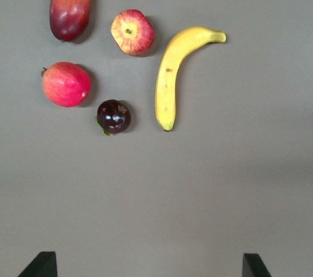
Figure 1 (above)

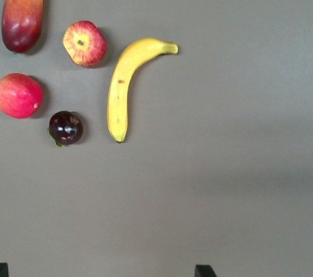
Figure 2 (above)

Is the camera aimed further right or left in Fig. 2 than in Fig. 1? right
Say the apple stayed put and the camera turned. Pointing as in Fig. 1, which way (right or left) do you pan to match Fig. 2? right
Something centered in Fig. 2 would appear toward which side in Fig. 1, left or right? right
